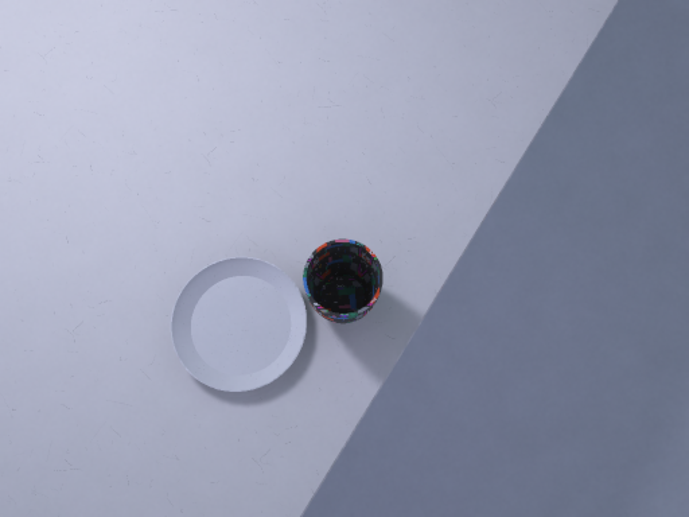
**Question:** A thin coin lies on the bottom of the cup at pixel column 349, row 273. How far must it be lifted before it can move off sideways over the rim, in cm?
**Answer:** ~9.7 cm.

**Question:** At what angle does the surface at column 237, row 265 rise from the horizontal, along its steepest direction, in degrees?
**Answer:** ~43°.

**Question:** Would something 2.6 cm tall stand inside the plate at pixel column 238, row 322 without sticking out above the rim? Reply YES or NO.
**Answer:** NO.

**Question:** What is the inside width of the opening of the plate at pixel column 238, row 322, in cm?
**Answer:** ~15.1 cm.

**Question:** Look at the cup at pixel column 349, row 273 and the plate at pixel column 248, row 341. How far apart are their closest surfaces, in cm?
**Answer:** ~1.1 cm.

